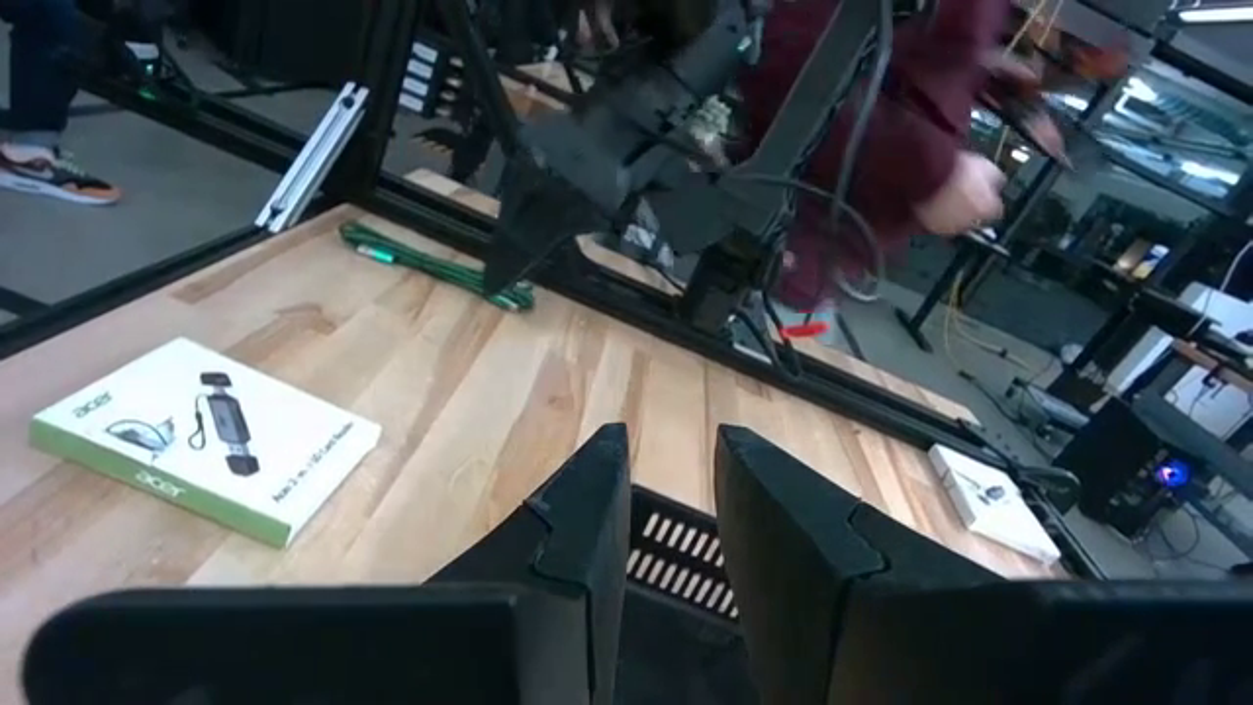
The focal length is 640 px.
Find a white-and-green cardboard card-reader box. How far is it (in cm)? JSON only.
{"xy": [188, 427], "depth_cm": 28.8}
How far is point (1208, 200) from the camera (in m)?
3.67
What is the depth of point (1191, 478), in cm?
277.2
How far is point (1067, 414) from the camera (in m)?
3.48
